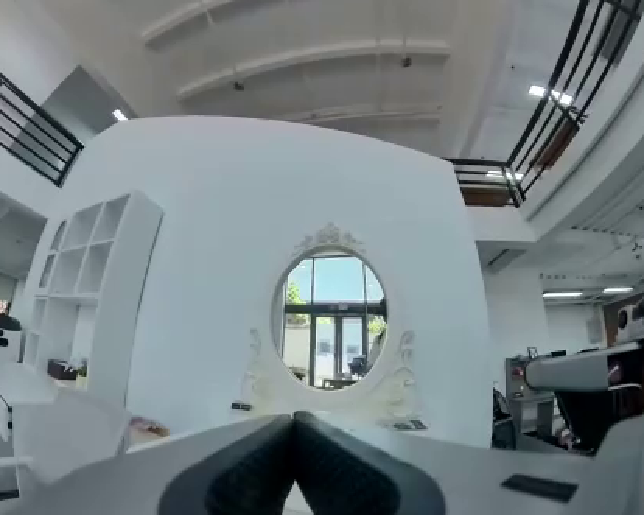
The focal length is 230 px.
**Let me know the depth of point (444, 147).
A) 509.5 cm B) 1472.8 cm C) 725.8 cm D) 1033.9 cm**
A

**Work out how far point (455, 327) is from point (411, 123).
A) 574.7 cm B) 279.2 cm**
A

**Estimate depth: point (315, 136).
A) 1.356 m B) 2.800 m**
A

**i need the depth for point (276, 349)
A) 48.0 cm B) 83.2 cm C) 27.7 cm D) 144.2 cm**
B

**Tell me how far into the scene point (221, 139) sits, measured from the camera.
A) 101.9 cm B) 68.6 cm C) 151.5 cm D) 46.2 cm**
C

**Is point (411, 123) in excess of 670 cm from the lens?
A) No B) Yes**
A

